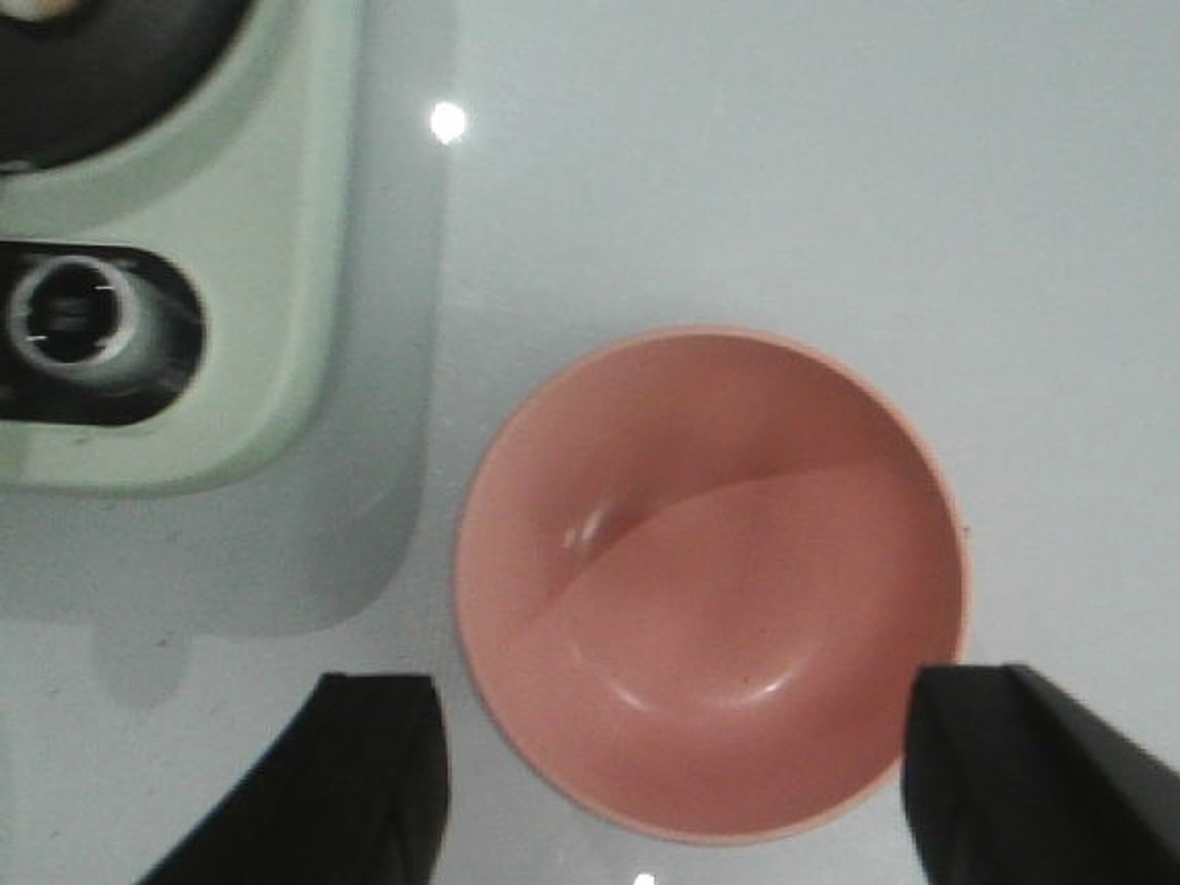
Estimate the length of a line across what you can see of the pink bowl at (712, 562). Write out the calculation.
Physical size ≈ 13.1 cm
Edge pixels: (580, 800), (832, 364)
Size in the image = √((832 − 580)² + (800 − 364)²) = 504 px
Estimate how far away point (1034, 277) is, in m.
0.339
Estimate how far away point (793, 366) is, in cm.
27.6
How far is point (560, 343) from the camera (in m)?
0.342
